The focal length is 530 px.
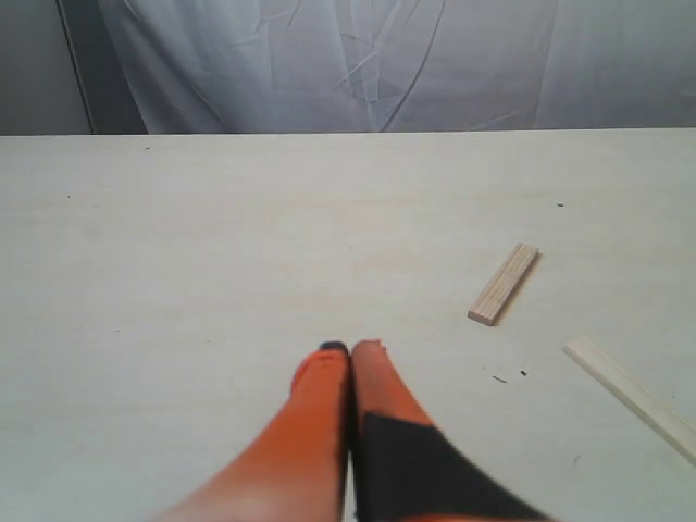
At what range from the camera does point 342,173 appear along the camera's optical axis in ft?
1.92

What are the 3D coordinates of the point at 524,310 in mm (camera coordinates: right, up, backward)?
(135, -55, -406)

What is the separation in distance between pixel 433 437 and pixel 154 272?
0.39m

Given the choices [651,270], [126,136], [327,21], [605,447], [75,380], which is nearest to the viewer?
[605,447]

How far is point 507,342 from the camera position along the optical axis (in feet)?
1.24

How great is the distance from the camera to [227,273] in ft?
1.43

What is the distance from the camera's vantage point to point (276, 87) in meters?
0.79

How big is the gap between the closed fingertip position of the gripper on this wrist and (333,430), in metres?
0.04

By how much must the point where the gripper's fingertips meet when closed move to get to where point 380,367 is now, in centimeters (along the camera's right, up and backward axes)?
(0.5, 0.7, 1.7)

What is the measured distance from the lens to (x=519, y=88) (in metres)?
0.79

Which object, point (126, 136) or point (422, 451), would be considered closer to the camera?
point (422, 451)

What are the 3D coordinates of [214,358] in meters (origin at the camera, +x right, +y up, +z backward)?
(-0.088, -0.081, -0.360)

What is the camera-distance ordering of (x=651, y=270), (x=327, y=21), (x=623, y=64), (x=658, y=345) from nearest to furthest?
1. (x=658, y=345)
2. (x=651, y=270)
3. (x=327, y=21)
4. (x=623, y=64)

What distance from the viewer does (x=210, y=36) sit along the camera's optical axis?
763 millimetres

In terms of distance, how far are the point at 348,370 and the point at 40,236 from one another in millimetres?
460

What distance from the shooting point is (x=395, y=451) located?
0.246 ft

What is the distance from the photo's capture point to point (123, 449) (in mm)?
302

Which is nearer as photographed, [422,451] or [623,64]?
[422,451]

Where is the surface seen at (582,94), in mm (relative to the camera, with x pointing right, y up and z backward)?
(351, 213, -802)

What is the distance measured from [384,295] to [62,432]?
23.0 cm

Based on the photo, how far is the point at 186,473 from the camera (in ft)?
0.96

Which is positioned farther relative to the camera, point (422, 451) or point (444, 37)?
point (444, 37)

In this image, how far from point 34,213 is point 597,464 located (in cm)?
49.9

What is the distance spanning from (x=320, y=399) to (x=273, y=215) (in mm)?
430

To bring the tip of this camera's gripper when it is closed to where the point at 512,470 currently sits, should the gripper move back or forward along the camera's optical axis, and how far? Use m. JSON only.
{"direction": "forward", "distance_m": 0.177}

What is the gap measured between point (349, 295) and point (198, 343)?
0.12 m

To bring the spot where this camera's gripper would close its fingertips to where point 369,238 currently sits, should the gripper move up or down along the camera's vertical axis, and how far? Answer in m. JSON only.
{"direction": "up", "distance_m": 0.030}
